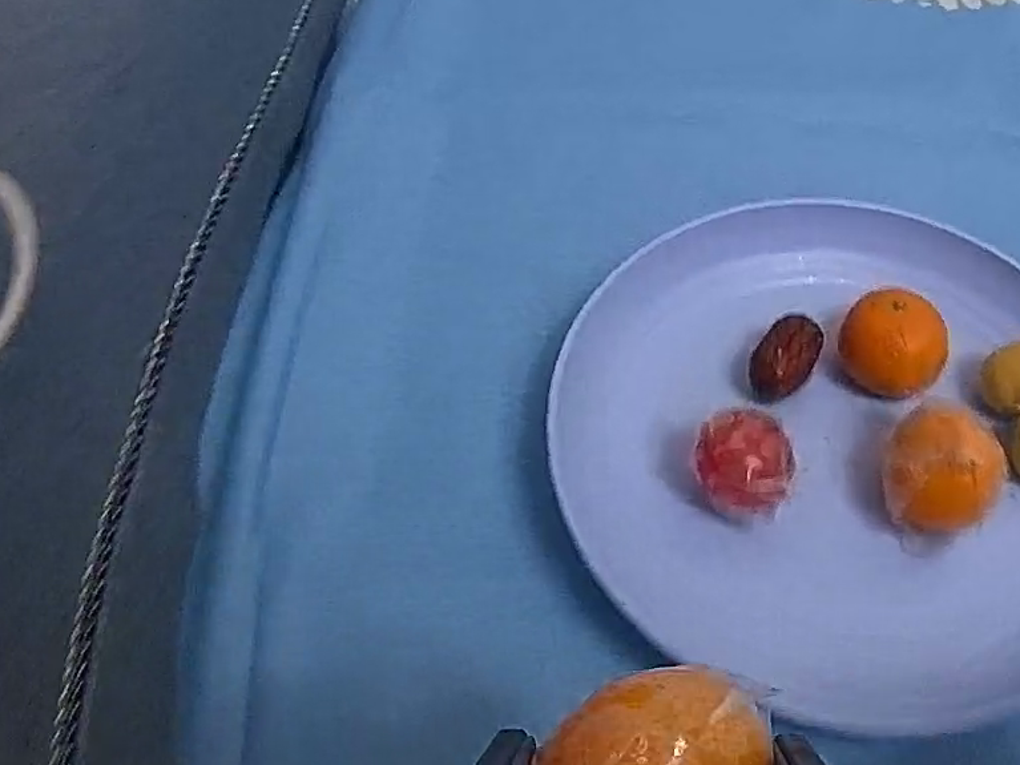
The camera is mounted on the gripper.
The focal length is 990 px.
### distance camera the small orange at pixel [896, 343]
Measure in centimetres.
32.0

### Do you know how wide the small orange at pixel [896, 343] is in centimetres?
3.8

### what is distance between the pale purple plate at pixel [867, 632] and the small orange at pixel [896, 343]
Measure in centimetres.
9.7

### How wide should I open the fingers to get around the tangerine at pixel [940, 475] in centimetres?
3.8

